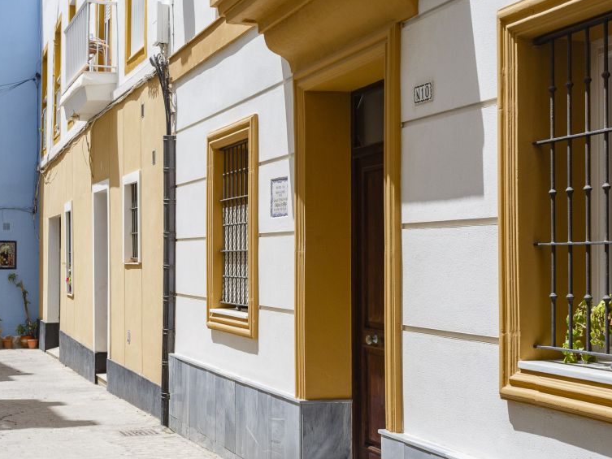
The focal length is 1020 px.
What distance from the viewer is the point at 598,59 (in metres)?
4.59

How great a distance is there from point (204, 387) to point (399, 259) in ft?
12.1

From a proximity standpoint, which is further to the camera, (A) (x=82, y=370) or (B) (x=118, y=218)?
(A) (x=82, y=370)

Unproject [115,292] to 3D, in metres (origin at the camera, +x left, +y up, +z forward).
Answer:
(2.33, -0.77, 12.43)

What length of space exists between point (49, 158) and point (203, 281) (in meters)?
10.5

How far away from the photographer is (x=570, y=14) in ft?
14.1

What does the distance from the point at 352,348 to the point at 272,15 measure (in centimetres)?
231

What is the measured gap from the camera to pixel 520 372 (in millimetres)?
4575

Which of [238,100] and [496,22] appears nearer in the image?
[496,22]

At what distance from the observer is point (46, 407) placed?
11.6 meters

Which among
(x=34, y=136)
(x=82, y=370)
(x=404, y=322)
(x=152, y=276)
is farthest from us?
(x=34, y=136)

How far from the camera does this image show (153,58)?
1031cm

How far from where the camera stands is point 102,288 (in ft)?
45.4

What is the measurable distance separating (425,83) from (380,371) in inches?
86.4

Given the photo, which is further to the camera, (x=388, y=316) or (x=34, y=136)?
(x=34, y=136)

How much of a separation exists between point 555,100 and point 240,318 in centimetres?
404

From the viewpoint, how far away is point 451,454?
505 cm

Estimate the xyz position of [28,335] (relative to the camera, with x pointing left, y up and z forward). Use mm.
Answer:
(5635, -2143, 20411)

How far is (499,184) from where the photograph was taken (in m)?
4.70

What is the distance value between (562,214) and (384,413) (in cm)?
236

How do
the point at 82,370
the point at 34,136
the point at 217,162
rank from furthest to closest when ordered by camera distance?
the point at 34,136
the point at 82,370
the point at 217,162

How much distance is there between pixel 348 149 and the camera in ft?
23.2

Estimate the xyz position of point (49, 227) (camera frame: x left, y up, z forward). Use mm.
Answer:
(4824, 47, 19017)
